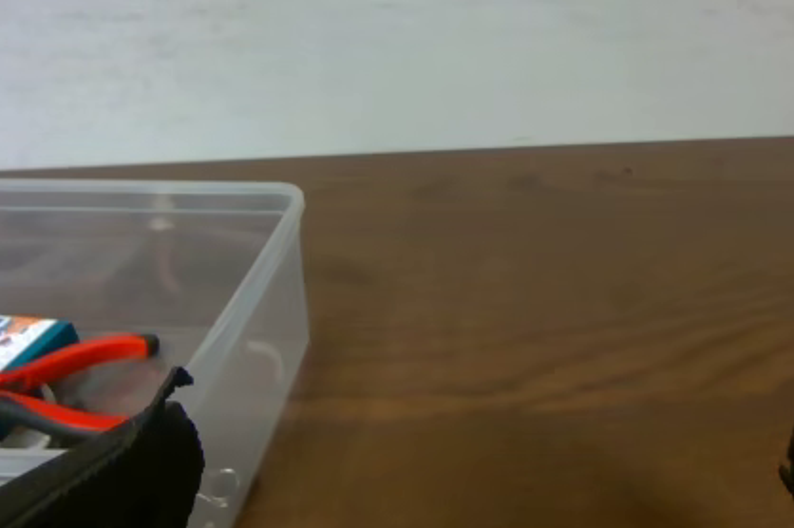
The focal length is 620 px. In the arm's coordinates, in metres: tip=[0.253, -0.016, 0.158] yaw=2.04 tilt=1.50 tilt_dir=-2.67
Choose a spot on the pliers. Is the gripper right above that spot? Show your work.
Pliers: pixel (67, 361)
Going straight down, the gripper lands: below the image
Gap right in the image ≈ -0.235 m
Gap up in the image ≈ 0.190 m
Image right, in the arm's axes = (cos(yaw), sin(yaw)) = (cos(2.04), sin(2.04)) = (-0.452, 0.892)
Image up, in the arm's axes = (-sin(yaw), cos(yaw)) = (-0.892, -0.452)
Move = gap right × image right + gap up × image up = -0.235 × (-0.452, 0.892) + 0.190 × (-0.892, -0.452) = (-0.063, -0.295) m
New position = tip + move = (0.253, -0.016) + (-0.063, -0.295) = (0.190, -0.311) m
Length of the move = √((-0.063)² + (-0.295)²) = 0.302 m
Lined up (within 0.02 m)? 0.302 ≥ 0.02, so no
